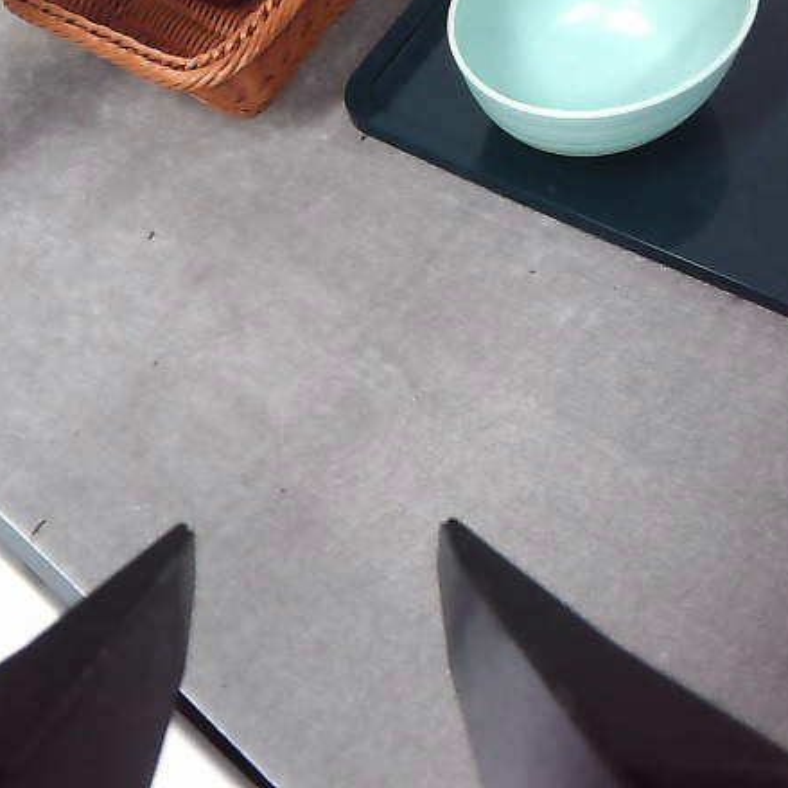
Q1. In reach or out of reach: with a 30 cm straight-line reach from the fingertips, is the basket at x=191, y=26 within reach? Yes or no?
A1. no

Q2. which way should the bowl at x=604, y=26 move sideways to be horizontally centered in the image? one word please.
A2. left

Q3. Hey, if I nudge the gripper 14 cm forward, are the fingertips going to end up short of the bowl at x=604, y=26? Yes or no?
A3. yes

